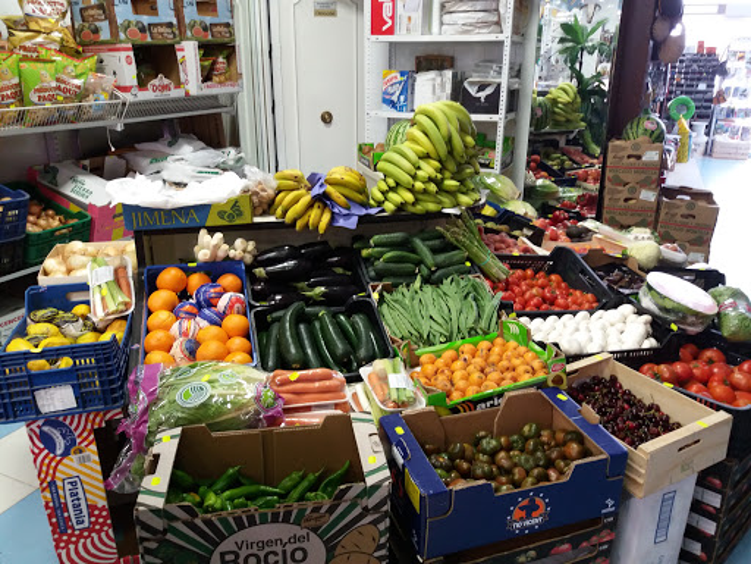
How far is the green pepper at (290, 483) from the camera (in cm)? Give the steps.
Opposite edges: (279, 491), (303, 470)
Real size: about 9.2 cm
Apparent size = sqrt((303 - 279)^2 + (491 - 470)^2) = 32 px
Focal length: about 600 px
Distance = focal length * real size / apparent size = 600 * 9.2 / 32 = 172.5 cm
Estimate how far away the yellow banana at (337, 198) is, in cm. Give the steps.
Opposite edges: (325, 187), (349, 207)
Real size: about 15.3 cm
Apparent size = sqrt((349 - 325)^2 + (207 - 187)^2) = 31 px
Distance = focal length * real size / apparent size = 600 * 15.3 / 31 = 296.1 cm
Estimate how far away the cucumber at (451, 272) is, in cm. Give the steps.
Opposite edges: (429, 279), (471, 266)
Real size: about 21.0 cm
Apparent size = sqrt((471 - 429)^2 + (279 - 266)^2) = 44 px
Distance = focal length * real size / apparent size = 600 * 21.0 / 44 = 286.4 cm
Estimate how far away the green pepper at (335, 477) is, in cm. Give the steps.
Opposite edges: (348, 461), (322, 494)
Real size: about 12.1 cm
Apparent size = sqrt((348 - 322)^2 + (494 - 461)^2) = 42 px
Distance = focal length * real size / apparent size = 600 * 12.1 / 42 = 172.9 cm
